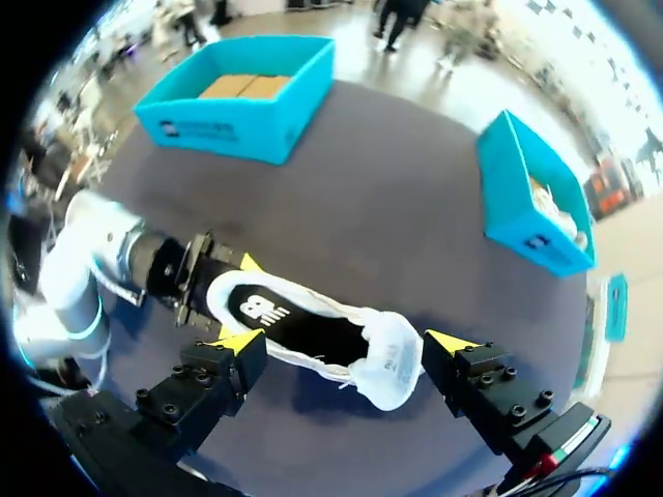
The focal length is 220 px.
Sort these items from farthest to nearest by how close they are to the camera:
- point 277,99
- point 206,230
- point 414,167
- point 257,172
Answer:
point 414,167, point 257,172, point 206,230, point 277,99

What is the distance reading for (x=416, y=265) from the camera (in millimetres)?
341

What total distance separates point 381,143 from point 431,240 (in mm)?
218

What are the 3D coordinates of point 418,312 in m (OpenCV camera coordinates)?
(0.113, 0.091, 0.323)

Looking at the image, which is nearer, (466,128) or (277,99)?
(277,99)

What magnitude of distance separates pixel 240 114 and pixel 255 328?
11.74 inches

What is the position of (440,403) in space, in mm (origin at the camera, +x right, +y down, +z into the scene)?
(164, 258, 288)

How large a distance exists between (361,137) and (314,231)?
0.733 ft

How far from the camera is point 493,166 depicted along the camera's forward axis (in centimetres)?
37.1

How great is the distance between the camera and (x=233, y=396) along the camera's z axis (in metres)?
0.067

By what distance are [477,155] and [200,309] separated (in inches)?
26.23

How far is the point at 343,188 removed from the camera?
0.357 m

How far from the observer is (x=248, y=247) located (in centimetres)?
31.1

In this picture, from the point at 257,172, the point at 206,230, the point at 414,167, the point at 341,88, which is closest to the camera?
the point at 206,230

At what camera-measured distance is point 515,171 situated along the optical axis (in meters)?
0.295

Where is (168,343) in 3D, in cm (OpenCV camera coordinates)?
(-29.5, 14.7, 25.0)

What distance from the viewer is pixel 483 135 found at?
1.371ft

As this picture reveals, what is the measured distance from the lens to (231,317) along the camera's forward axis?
0.207 metres

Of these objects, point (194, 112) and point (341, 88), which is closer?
point (194, 112)

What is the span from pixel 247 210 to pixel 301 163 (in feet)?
0.420

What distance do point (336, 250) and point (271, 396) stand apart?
0.807ft

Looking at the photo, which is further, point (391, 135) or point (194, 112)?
point (391, 135)

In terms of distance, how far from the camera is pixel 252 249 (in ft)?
1.023
